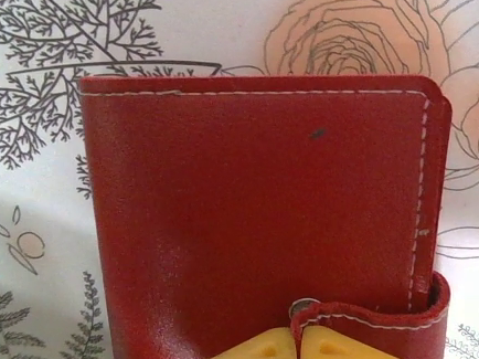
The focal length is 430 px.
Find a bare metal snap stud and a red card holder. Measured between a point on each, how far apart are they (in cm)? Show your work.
Bare metal snap stud: pixel (301, 305), depth ≈ 9.4 cm
Red card holder: pixel (249, 196), depth ≈ 8.7 cm
Difference across the image ≈ 2.6 cm
Depth difference = 9.4 − 8.7 = 0.7 cm
Total distance = √(difference across the image² + depth difference²) = √(2.6² + 0.7²) = 2.7 cm
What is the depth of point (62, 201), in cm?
10.7
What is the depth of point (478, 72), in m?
0.093
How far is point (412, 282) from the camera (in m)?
0.093
